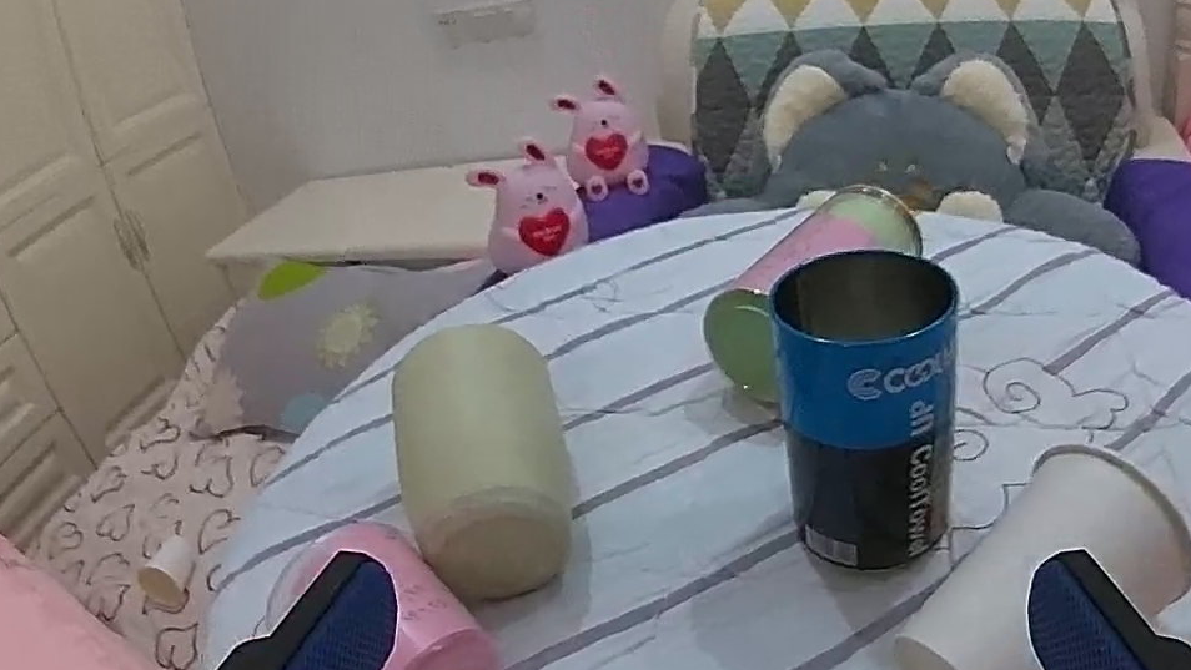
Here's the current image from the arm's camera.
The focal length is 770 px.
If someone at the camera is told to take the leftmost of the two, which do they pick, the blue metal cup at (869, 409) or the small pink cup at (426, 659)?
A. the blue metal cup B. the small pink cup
B. the small pink cup
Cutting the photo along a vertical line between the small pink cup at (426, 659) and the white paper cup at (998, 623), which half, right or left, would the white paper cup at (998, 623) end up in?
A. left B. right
B. right
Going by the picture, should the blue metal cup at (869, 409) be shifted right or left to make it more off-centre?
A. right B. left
A. right
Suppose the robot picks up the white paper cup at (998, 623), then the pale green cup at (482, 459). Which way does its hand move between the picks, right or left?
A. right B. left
B. left
